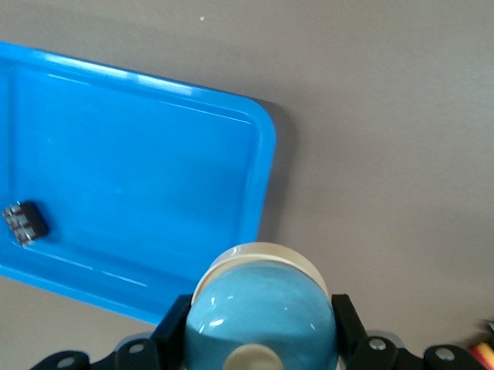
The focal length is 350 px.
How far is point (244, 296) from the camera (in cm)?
12.2
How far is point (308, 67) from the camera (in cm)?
32.5
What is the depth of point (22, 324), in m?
0.469
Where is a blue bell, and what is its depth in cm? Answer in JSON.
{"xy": [260, 329], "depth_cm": 11.7}
